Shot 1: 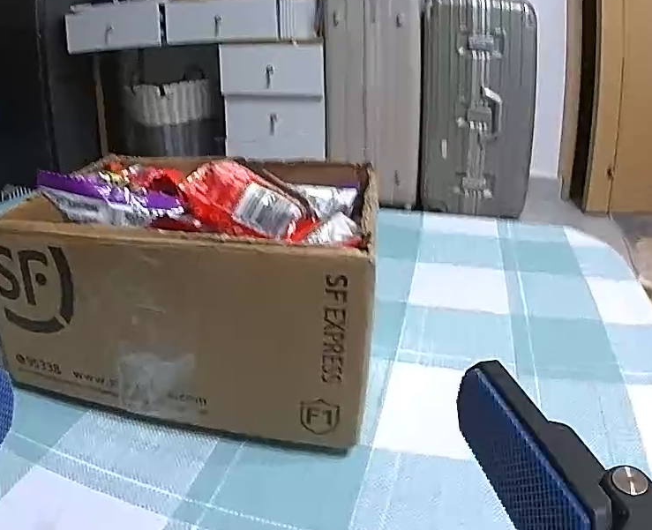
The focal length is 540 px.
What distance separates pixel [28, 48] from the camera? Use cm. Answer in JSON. {"answer_cm": 189}
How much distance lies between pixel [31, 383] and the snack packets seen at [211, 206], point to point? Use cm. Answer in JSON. {"answer_cm": 15}
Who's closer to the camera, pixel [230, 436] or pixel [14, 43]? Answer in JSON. {"answer": "pixel [230, 436]"}
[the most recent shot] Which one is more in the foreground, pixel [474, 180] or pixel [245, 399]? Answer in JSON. {"answer": "pixel [245, 399]"}
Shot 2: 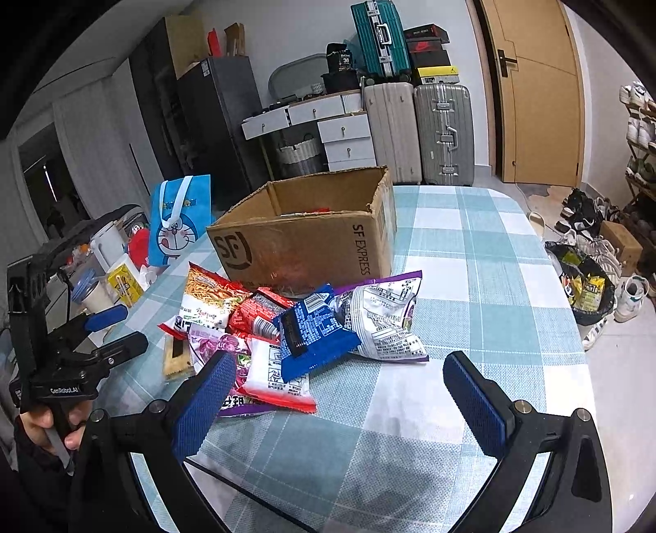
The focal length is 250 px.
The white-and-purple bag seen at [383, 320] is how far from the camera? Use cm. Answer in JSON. {"answer_cm": 21}
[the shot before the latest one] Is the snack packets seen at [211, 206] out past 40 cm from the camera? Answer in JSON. {"answer": false}
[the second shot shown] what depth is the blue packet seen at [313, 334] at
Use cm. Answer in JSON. {"answer_cm": 20}
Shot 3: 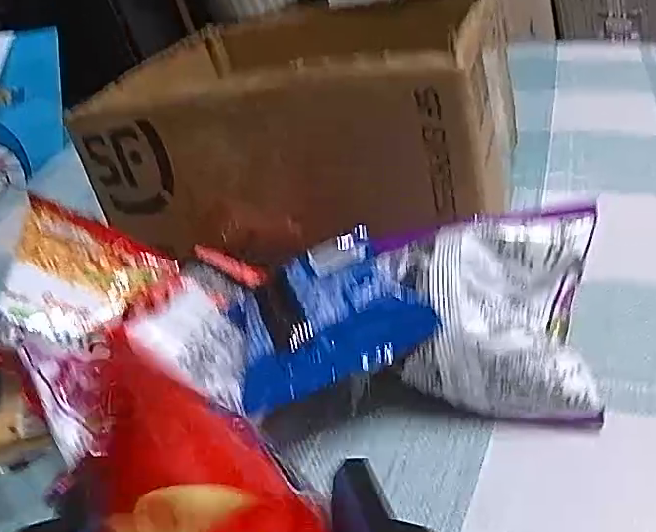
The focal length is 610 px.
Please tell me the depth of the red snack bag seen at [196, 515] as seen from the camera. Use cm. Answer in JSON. {"answer_cm": 11}
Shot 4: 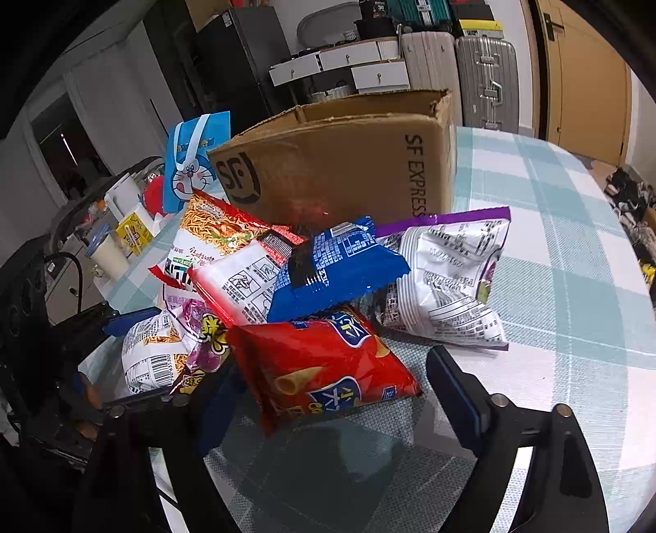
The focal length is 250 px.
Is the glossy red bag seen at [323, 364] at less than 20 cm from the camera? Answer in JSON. {"answer": true}
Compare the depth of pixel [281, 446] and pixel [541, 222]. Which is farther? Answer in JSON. {"answer": "pixel [541, 222]"}
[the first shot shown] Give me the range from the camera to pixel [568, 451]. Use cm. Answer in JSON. {"answer_cm": 8}
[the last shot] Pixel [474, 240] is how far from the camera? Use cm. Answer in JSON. {"answer_cm": 12}
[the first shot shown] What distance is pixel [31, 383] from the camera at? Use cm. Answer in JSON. {"answer_cm": 28}
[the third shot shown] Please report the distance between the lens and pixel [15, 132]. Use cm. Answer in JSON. {"answer_cm": 65}
